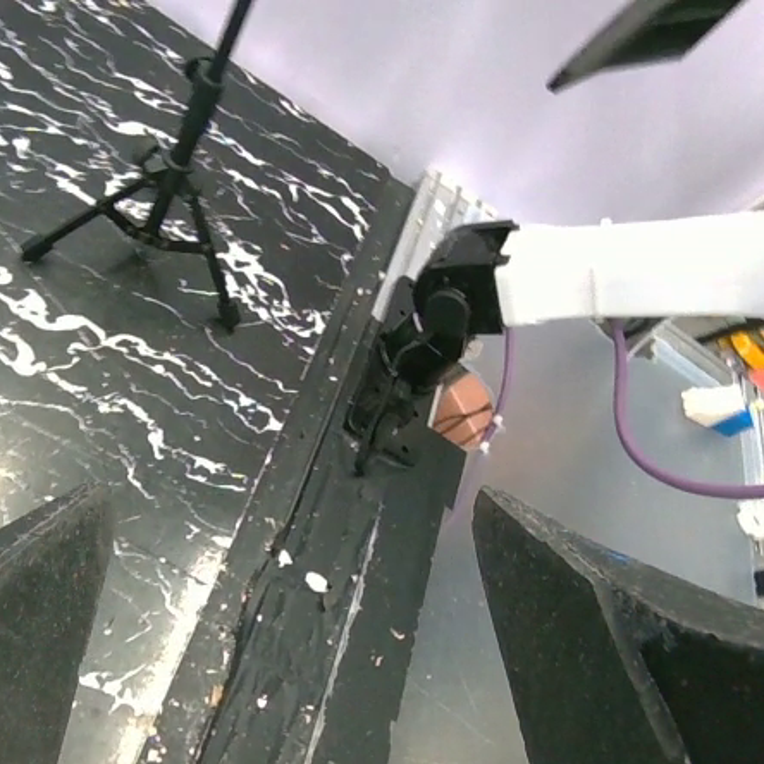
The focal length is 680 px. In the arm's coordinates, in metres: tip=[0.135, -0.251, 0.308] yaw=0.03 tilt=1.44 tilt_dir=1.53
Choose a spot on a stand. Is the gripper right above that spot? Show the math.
Stand: at (162, 171)
Going straight down, the gripper lands at: (63, 697)
Offset right in the image ≈ -0.009 m (measured parallel to the ground, though from here the point appears right of the landing spot)
Offset up in the image ≈ 0.322 m
Image right, in the arm's axes = (cos(yaw), sin(yaw)) = (cos(0.03), sin(0.03)) = (1.000, 0.030)
Image up, in the arm's axes = (-sin(yaw), cos(yaw)) = (-0.030, 1.000)
Move = offset right × image right + offset up × image up = -0.009 × (1.000, 0.030) + 0.322 × (-0.030, 1.000) = (-0.019, 0.322) m
Goal = tip + move = (0.135, -0.251) + (-0.019, 0.322) = (0.116, 0.071) m
Distance to move = √((-0.019)² + 0.322²) = 0.323 m
Lined up (within 0.02 m)? 0.323 ≥ 0.02, so no
